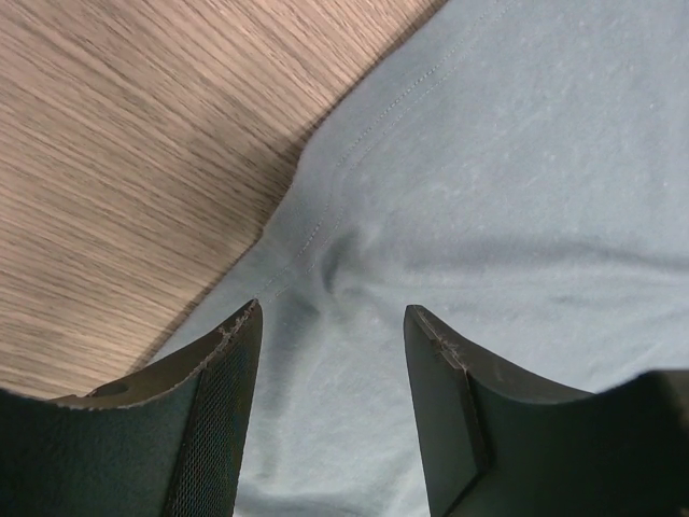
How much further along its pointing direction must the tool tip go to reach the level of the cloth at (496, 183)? Roughly 3 in.
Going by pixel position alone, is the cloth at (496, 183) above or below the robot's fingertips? The cloth at (496, 183) appears above the robot's fingertips in the image.
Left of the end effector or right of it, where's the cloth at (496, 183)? For the cloth at (496, 183), it's right.
